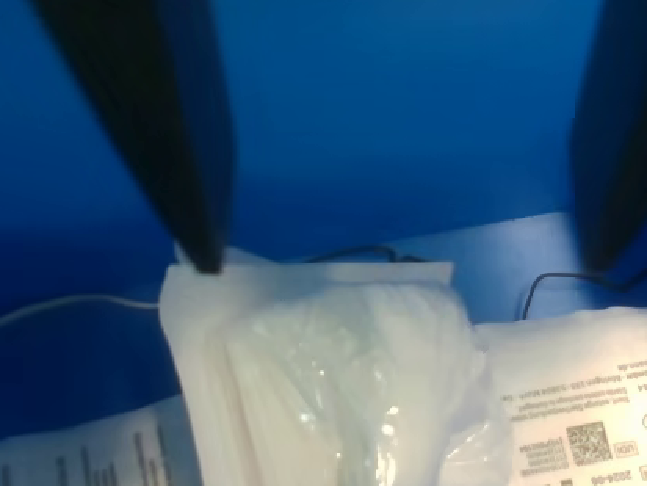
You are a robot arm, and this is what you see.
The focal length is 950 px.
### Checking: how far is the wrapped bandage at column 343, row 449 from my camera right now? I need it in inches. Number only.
7

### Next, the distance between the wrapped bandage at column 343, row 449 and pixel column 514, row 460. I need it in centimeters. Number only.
4

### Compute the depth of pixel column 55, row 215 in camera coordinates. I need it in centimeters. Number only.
22

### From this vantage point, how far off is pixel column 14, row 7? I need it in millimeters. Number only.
162

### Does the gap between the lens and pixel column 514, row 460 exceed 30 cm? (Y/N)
N

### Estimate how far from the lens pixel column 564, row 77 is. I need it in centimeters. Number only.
20

